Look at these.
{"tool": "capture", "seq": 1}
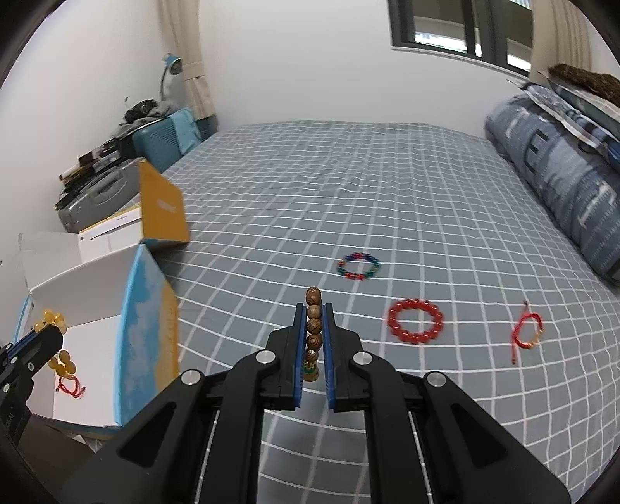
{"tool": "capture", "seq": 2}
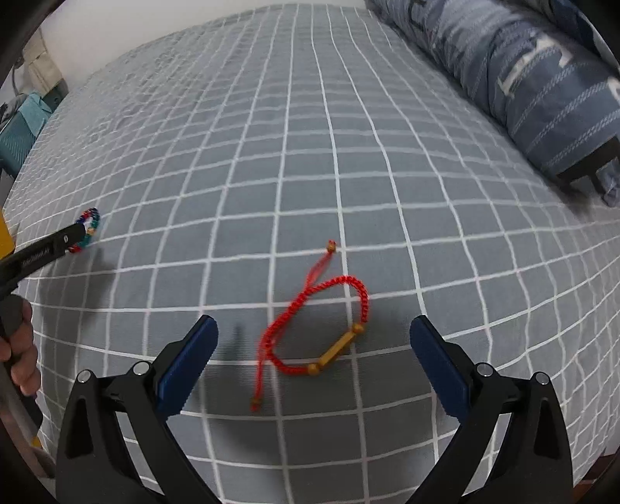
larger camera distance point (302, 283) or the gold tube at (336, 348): point (302, 283)
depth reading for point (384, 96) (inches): 11
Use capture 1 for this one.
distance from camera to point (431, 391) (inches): 2
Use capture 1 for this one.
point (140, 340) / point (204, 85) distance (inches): 53
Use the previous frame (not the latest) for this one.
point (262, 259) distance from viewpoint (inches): 16
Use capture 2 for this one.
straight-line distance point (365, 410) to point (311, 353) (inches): 2
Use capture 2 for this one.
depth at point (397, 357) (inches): 5
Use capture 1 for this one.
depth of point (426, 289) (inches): 13
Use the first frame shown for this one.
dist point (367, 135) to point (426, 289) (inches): 31
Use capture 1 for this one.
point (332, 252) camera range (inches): 16
